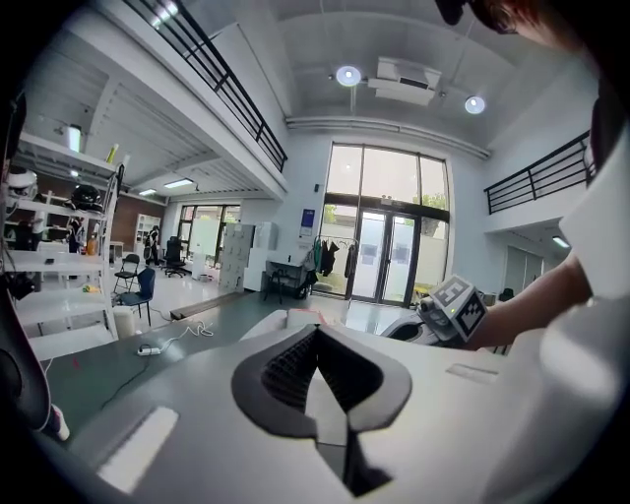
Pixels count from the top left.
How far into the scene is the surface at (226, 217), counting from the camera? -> 437.0 centimeters.
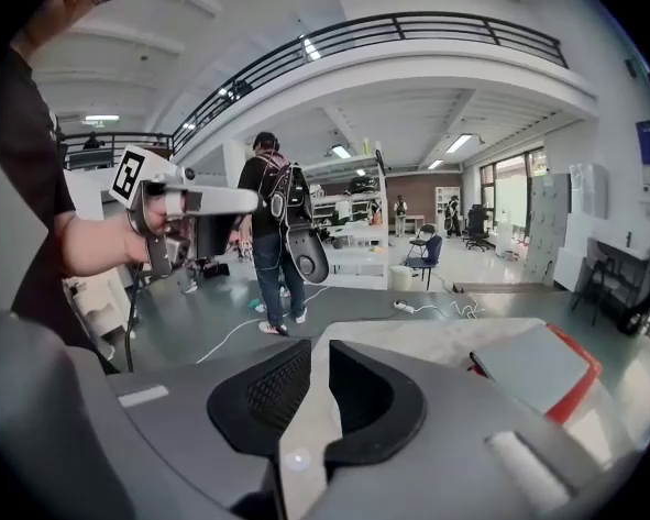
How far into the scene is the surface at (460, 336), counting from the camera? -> 30.5 centimeters.
